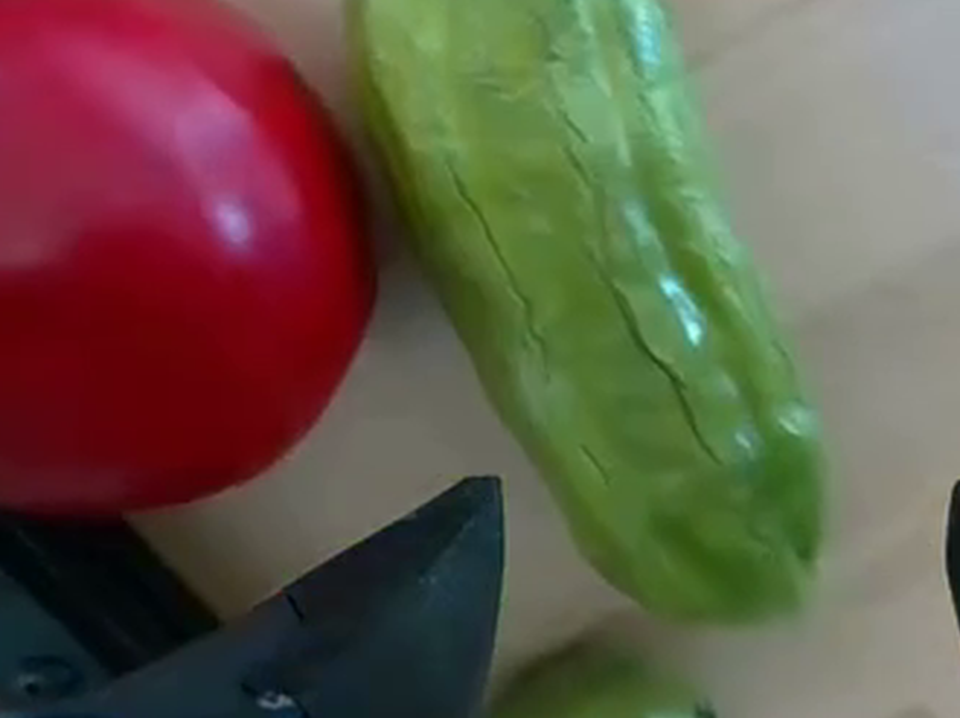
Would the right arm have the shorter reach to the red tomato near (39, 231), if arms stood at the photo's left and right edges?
no
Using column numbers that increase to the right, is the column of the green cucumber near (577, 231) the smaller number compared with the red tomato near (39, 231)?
no
